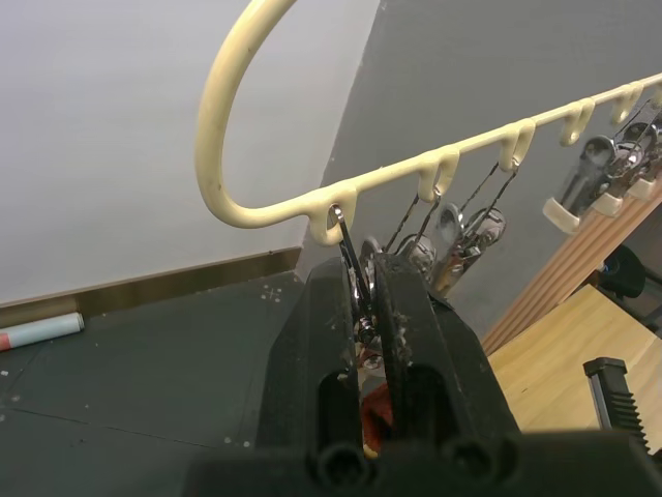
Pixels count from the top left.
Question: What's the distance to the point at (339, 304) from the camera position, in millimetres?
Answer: 78 mm

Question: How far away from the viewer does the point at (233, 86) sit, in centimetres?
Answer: 7.8 cm

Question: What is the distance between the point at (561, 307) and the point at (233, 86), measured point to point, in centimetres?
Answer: 52.6 cm

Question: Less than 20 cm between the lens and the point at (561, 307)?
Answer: No

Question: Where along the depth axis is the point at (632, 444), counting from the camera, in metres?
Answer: 0.049 m

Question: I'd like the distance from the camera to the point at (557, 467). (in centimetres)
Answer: 4.7 cm

